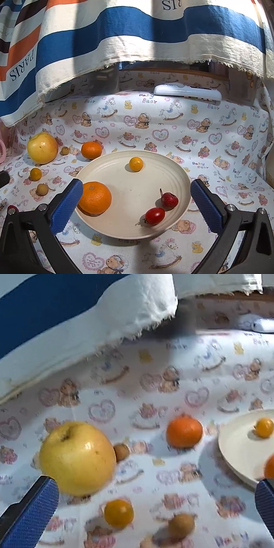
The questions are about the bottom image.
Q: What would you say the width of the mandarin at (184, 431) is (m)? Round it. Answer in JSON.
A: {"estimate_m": 0.05}
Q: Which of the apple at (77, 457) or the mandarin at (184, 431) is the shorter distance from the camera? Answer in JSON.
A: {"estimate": "apple"}
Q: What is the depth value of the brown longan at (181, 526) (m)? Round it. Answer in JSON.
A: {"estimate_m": 0.18}
